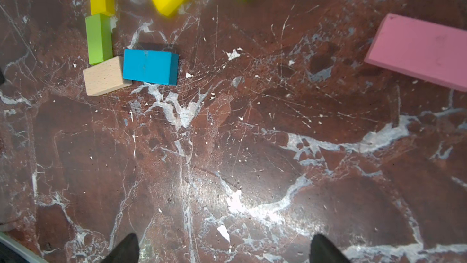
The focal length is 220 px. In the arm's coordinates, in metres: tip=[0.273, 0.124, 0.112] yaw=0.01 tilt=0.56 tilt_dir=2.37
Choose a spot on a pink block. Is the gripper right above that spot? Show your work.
Pink block: pixel (436, 52)
Where the gripper would land: (273, 171)
Error right in the picture ≈ 0.100 m
Error up in the picture ≈ 0.087 m
Picture right, in the arm's axes = (cos(yaw), sin(yaw)) = (cos(0.01), sin(0.01)) = (1.000, 0.010)
Picture up, in the arm's axes = (-sin(yaw), cos(yaw)) = (-0.010, 1.000)
Move = error right × picture right + error up × picture up = 0.100 × (1.000, 0.010) + 0.087 × (-0.010, 1.000) = (0.099, 0.088) m
Target = tip + move = (0.273, 0.124) + (0.099, 0.088) = (0.372, 0.212) m
Length of the move = √(0.099² + 0.088²) = 0.132 m
Lined up (within 0.02 m)? 0.132 ≥ 0.02, so no
